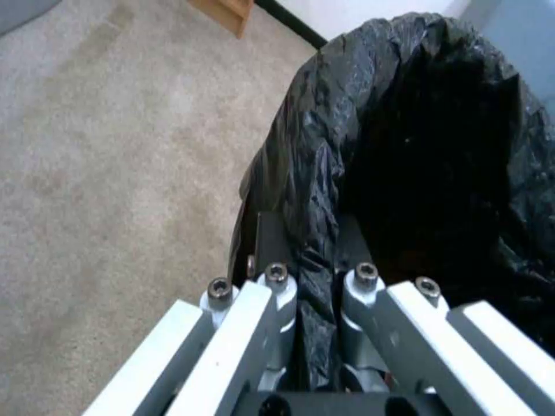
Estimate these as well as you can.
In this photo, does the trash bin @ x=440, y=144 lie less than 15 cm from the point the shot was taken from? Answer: No
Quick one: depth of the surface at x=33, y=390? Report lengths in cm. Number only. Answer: 30.6
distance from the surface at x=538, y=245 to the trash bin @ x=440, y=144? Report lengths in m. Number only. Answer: 0.079
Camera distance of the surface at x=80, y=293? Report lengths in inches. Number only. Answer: 14.6
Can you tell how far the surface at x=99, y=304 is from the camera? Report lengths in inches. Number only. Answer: 14.8
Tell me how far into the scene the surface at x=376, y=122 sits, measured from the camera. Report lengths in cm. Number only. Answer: 16.3
